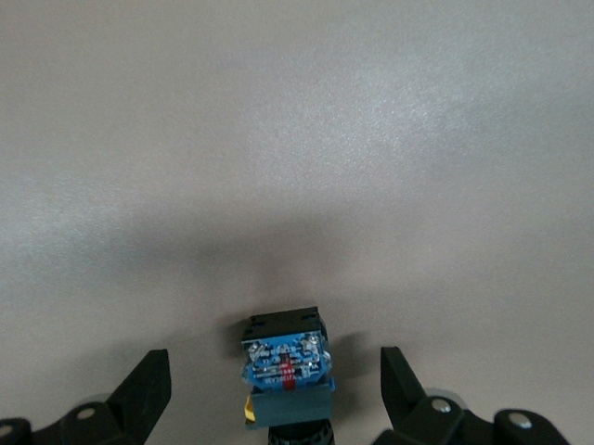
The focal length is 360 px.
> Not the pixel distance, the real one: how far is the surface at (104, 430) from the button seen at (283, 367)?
Roughly 2.7 inches
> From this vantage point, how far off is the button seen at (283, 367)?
Roughly 5.7 inches
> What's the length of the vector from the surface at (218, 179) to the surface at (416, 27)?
Roughly 4.3 inches
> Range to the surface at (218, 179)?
Roughly 6.4 inches
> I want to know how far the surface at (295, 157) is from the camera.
Roughly 6.4 inches
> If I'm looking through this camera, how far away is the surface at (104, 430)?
Roughly 3.8 inches
